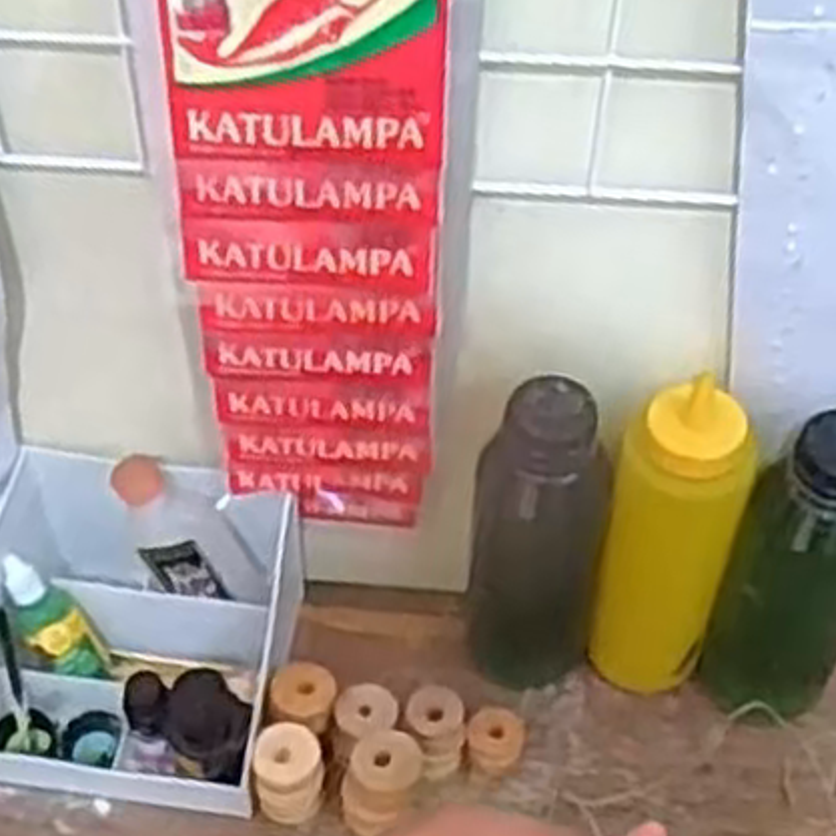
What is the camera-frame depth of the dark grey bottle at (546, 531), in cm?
69.8
